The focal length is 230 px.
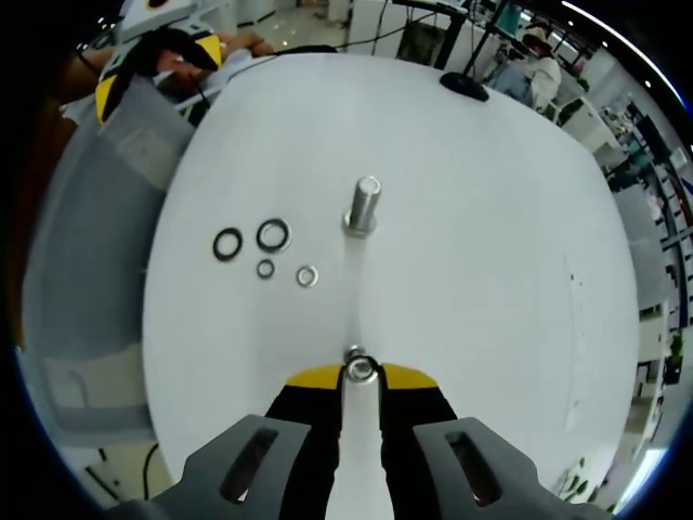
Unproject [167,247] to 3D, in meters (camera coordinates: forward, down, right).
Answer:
(0.193, -0.019, -0.207)

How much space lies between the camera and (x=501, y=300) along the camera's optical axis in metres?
0.217

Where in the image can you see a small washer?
(360,372)

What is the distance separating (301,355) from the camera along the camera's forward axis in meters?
0.184

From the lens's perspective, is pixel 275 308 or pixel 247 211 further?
pixel 247 211

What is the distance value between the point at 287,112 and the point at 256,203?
154 mm

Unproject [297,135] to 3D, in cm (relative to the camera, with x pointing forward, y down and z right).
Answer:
(24.7, -15.8, -7.0)

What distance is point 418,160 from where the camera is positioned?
0.834 feet

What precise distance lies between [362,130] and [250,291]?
232 millimetres

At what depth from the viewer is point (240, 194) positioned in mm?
218

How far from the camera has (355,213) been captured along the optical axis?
0.191m

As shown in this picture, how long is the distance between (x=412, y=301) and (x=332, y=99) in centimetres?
29.8

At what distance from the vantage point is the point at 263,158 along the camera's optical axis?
23.3 cm

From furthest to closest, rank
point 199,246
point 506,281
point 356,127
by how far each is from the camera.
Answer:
1. point 356,127
2. point 506,281
3. point 199,246

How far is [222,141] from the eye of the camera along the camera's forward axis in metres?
0.237

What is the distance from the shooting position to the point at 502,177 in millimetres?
270

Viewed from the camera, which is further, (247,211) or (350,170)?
(350,170)

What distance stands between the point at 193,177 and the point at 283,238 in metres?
0.157
